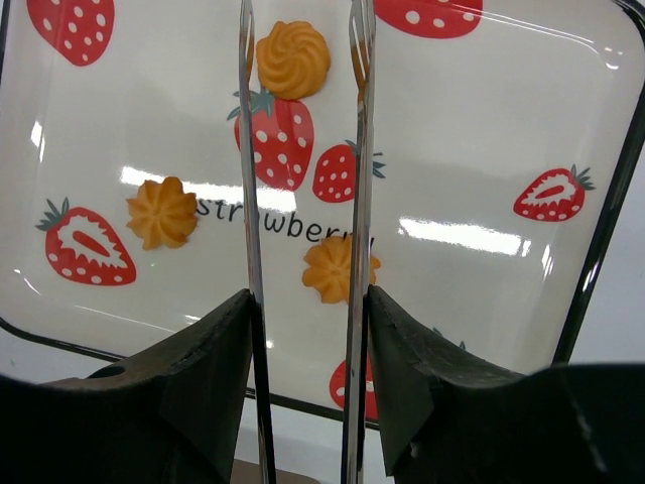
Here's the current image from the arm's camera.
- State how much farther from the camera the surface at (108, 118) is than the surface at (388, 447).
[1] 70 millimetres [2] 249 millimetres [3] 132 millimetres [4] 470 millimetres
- 3
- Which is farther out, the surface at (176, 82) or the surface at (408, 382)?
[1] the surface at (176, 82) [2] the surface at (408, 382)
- 1
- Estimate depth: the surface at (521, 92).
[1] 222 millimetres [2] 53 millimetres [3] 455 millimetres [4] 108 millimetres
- 1
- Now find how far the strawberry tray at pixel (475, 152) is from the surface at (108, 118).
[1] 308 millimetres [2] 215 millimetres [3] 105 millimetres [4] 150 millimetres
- 2
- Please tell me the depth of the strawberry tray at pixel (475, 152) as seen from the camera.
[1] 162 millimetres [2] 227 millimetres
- 2
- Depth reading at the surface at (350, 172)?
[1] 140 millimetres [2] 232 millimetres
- 2
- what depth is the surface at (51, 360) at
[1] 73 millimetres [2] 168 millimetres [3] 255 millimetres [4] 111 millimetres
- 3
